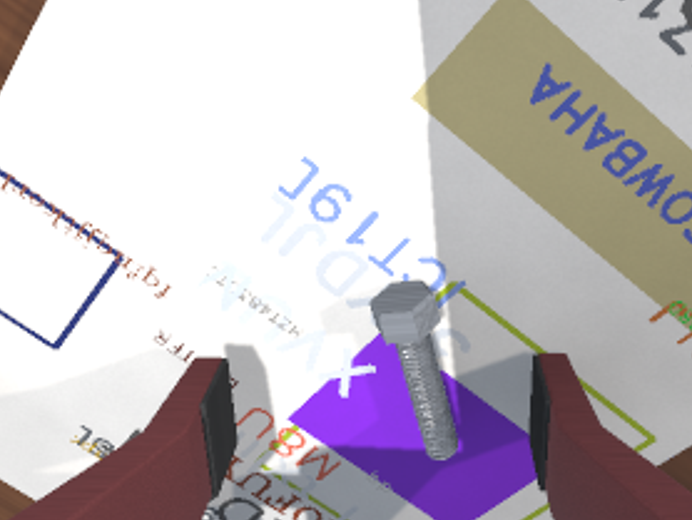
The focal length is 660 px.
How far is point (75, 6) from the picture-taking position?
0.13m

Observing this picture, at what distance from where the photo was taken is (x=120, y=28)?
0.13 meters

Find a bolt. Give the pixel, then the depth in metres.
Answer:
[409, 329], 0.136 metres

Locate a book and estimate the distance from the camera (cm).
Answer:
(449, 95), 11.9 cm

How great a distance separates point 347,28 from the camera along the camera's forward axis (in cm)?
11.7

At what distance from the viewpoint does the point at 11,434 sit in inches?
8.21

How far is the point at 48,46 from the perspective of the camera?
0.14 metres
